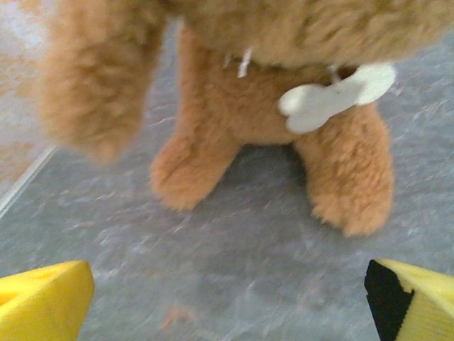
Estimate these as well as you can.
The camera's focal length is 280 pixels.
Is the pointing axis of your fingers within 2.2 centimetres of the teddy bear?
No.
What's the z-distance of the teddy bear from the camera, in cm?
12.9 centimetres.
